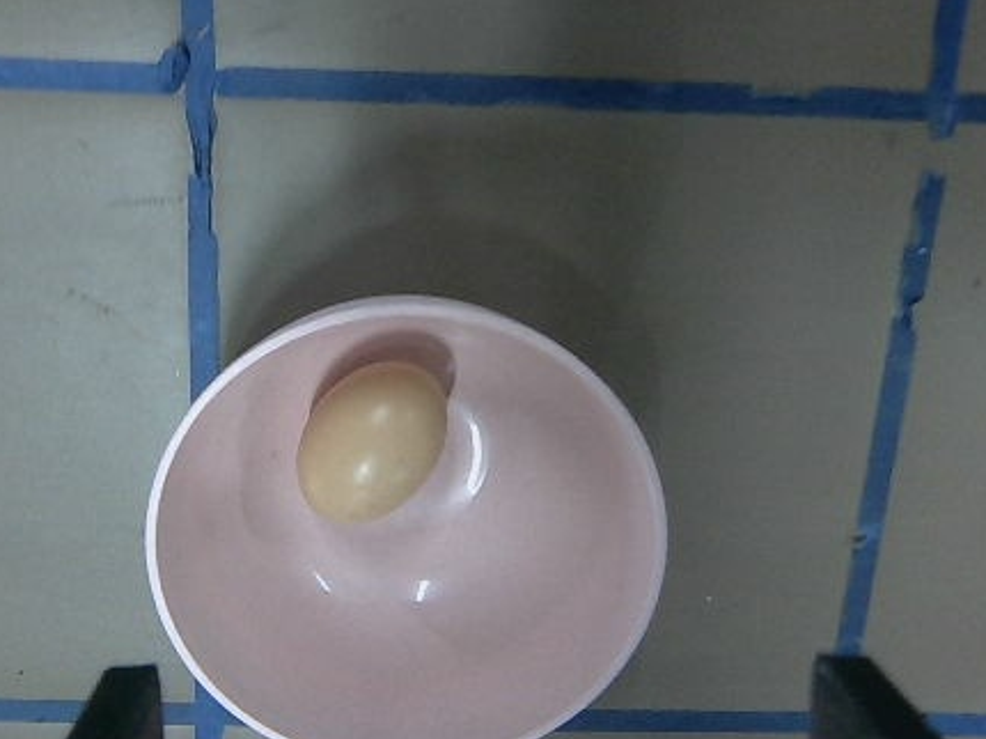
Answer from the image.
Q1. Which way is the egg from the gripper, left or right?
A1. left

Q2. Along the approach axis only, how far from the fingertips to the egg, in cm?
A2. 16.8 centimetres

